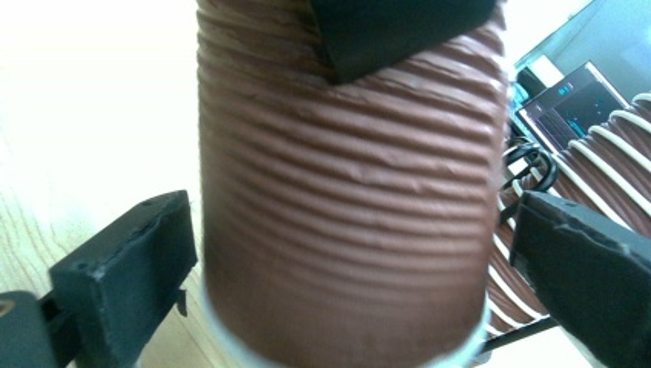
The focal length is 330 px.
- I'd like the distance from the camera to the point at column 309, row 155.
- 0.050 metres
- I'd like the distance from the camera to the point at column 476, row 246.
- 0.064 metres
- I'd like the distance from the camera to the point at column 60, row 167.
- 0.127 metres
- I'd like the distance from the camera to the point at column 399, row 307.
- 0.059 metres
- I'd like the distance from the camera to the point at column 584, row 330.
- 0.075 metres
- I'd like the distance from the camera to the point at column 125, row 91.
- 0.176 metres
